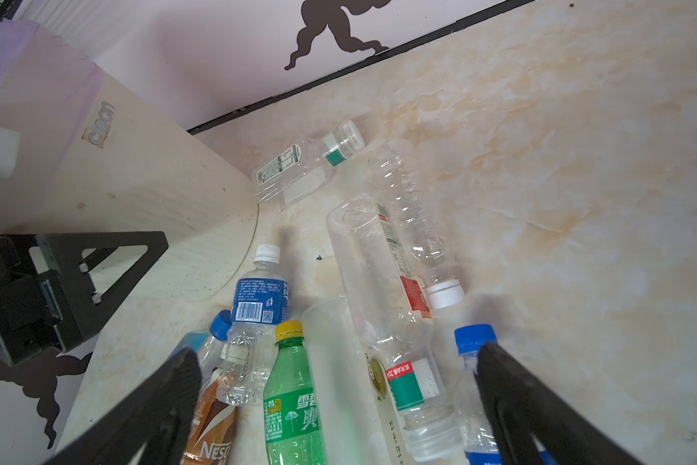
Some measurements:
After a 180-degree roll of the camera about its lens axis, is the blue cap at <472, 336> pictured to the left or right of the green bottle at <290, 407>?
left
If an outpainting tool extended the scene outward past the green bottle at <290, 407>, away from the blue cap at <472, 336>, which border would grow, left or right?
left
